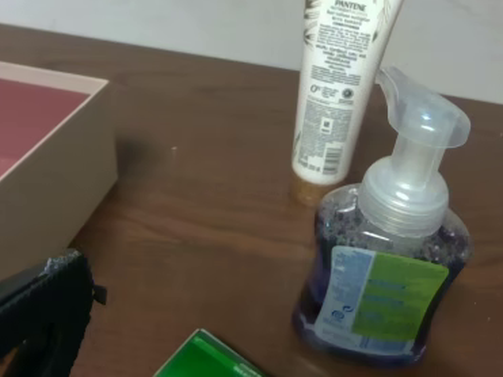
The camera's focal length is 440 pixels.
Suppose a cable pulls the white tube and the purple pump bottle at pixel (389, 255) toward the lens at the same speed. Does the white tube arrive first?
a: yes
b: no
b
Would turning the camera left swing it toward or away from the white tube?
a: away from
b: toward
a
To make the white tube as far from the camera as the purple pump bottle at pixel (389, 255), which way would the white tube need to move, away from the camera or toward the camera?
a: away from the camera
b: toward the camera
b
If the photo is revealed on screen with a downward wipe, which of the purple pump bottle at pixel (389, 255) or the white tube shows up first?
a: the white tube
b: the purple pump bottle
a
